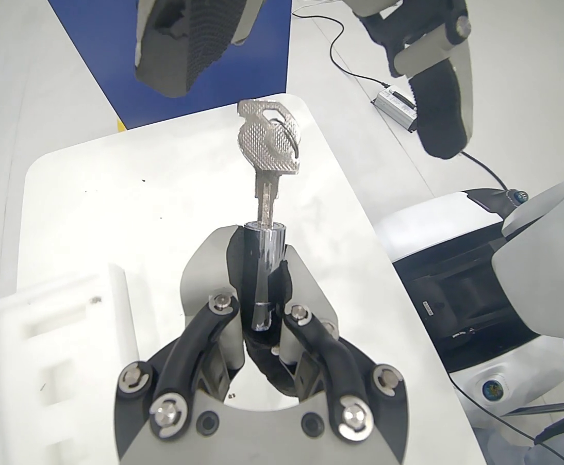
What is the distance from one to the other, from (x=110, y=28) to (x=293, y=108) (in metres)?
0.36

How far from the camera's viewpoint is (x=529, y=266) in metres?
0.34

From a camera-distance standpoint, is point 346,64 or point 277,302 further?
point 346,64

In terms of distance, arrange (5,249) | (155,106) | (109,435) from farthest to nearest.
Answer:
(5,249)
(155,106)
(109,435)

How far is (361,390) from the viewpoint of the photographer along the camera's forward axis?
0.06 meters

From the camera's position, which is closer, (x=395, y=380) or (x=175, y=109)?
(x=395, y=380)

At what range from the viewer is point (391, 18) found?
0.369ft

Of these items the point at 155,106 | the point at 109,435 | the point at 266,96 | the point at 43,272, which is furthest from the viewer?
the point at 266,96

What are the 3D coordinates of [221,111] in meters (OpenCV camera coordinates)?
(-0.129, -0.260, 0.532)

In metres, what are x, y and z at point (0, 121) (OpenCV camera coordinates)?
(-1.729, -0.701, 1.303)

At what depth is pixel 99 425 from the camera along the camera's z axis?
0.25m

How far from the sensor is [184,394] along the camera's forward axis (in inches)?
2.35

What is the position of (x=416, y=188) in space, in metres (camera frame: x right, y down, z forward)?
(0.646, -0.208, 1.234)

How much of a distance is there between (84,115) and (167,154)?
4.462ft

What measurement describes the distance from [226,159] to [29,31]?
2754 millimetres

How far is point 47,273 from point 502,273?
29.20 inches

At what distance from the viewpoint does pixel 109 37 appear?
0.41 meters

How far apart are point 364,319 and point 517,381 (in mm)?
527

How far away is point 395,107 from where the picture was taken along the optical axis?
137.3cm

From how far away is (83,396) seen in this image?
0.878 ft

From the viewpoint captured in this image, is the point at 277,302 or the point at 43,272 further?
the point at 43,272

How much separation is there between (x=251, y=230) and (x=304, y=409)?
7.0cm

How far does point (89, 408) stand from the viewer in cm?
26.1
